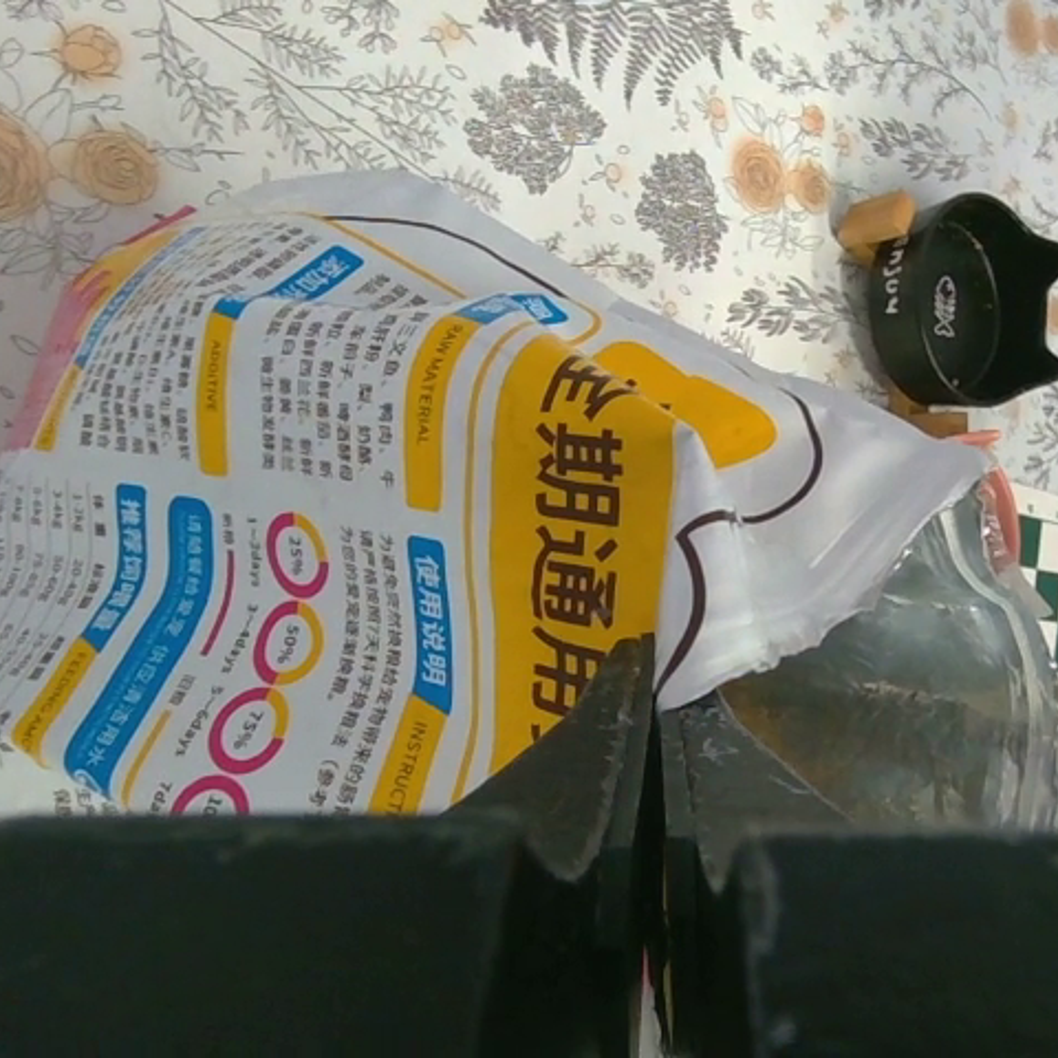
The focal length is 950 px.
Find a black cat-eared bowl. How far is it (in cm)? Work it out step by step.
Location: (957, 285)
Edge pixels: (972, 195), (972, 404)
Size in the image = 404 − 195 = 209 px
Physical size ≈ 12.5 cm
Distance from the camera = focal length × physical size ÷ size in the image = 950 × 12.5 ÷ 209 = 56.8 cm
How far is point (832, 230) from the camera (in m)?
0.561
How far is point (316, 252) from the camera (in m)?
0.222
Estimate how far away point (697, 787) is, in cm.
8.6
